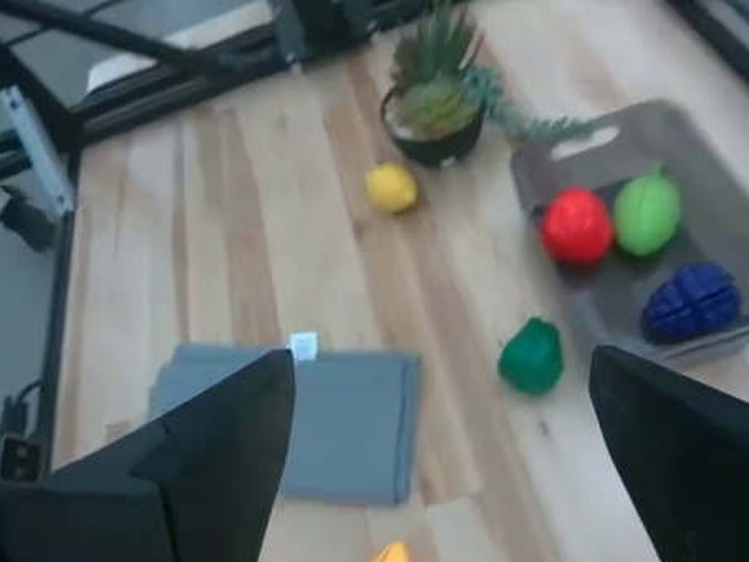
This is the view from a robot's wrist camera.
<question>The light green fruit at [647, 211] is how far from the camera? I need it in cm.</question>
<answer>The camera is 41.3 centimetres from the light green fruit at [647, 211].</answer>
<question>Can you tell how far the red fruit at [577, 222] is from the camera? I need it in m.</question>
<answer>Its depth is about 0.417 metres.</answer>
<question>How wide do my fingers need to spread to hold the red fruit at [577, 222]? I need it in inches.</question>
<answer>Roughly 2.1 inches.</answer>
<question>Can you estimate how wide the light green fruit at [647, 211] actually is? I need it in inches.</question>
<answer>My estimate is 2.1 inches.</answer>
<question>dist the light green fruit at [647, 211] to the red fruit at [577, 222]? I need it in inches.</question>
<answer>Estimated: 2.1 inches.</answer>
